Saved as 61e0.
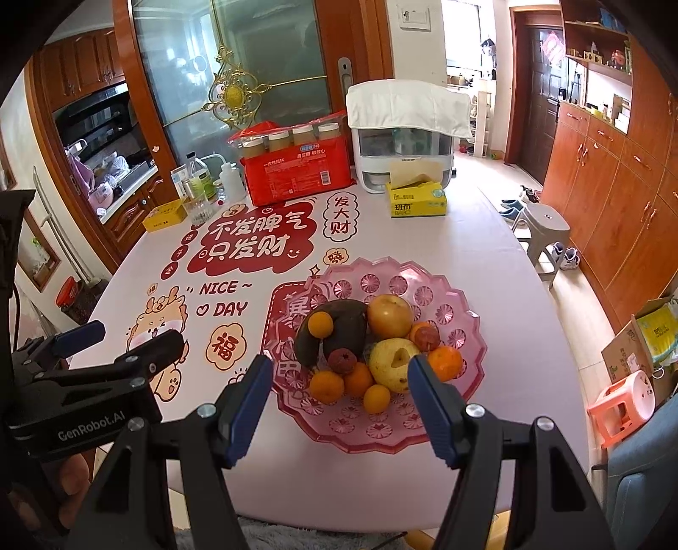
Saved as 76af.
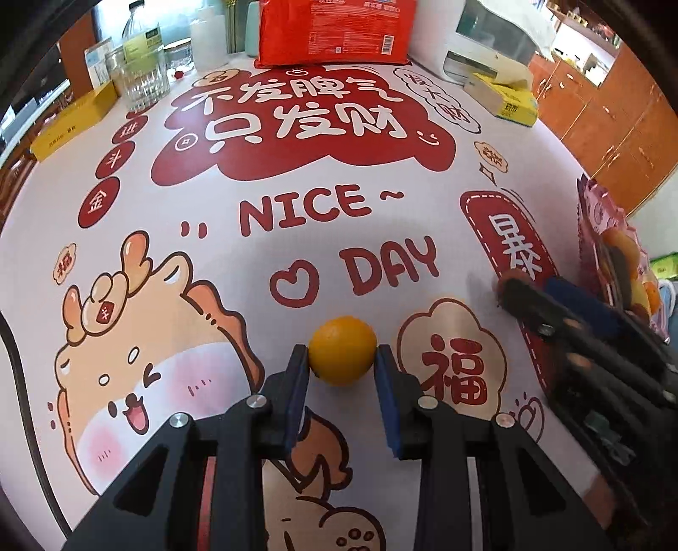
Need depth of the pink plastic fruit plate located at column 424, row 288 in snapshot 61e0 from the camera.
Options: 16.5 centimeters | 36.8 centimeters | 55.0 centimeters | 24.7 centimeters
36.8 centimeters
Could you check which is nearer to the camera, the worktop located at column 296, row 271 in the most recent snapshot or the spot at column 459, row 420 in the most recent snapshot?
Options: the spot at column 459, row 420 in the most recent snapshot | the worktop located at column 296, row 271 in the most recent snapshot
the spot at column 459, row 420 in the most recent snapshot
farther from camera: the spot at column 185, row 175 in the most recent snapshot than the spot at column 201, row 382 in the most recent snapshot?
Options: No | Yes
Yes
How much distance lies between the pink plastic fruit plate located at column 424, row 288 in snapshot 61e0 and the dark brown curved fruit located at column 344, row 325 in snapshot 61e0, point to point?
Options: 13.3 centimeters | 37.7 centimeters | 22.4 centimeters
13.3 centimeters
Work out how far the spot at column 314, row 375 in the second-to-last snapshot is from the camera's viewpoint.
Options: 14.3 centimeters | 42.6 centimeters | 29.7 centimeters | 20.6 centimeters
29.7 centimeters
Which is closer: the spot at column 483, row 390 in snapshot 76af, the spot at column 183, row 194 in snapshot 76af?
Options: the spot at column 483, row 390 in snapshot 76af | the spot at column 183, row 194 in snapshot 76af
the spot at column 483, row 390 in snapshot 76af
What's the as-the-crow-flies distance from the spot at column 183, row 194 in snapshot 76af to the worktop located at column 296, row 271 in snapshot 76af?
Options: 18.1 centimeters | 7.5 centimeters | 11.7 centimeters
11.7 centimeters
